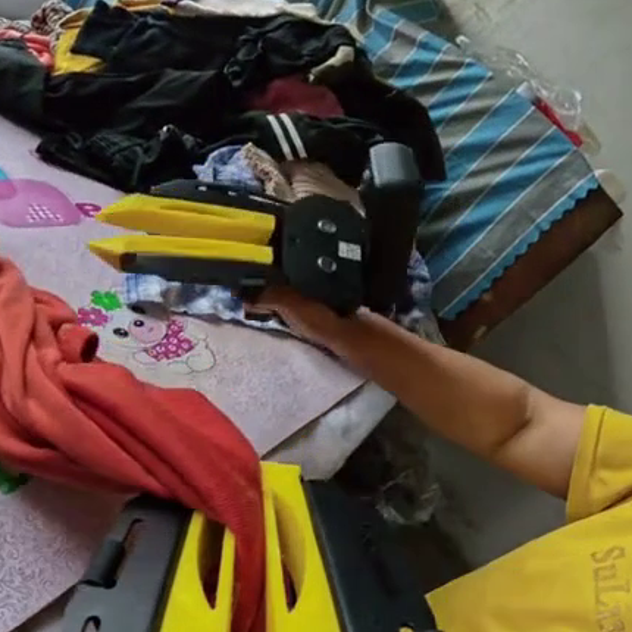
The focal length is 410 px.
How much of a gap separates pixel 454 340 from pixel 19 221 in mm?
1394

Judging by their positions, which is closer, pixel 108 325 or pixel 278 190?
pixel 108 325

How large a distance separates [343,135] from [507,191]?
0.82m

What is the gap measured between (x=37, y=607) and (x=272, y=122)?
87.7cm

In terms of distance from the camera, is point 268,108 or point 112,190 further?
point 268,108

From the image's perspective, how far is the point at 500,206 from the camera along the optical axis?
1425mm

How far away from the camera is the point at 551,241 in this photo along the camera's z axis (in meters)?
1.38

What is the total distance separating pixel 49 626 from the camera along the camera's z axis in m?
0.18

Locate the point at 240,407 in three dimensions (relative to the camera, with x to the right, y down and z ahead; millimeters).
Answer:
(-92, 110, 495)

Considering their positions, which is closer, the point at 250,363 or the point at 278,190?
the point at 250,363

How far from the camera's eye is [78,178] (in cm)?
72.0

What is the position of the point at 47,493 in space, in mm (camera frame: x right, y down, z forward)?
(-209, 125, 255)

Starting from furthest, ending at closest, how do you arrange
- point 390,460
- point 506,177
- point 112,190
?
point 390,460 > point 506,177 > point 112,190

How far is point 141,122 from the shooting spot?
877 millimetres

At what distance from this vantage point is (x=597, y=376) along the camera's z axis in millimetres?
1985

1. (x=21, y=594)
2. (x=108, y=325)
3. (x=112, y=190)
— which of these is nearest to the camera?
(x=21, y=594)

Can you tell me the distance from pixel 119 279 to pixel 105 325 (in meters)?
0.11

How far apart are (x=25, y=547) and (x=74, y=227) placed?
0.51 meters

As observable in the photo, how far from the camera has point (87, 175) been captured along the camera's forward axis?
74.7 cm

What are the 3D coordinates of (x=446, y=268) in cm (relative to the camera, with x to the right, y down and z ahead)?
(46.5, -19.0, 152.0)

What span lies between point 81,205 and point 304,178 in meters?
0.42

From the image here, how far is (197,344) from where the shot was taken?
0.54 metres

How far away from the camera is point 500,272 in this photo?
1457mm
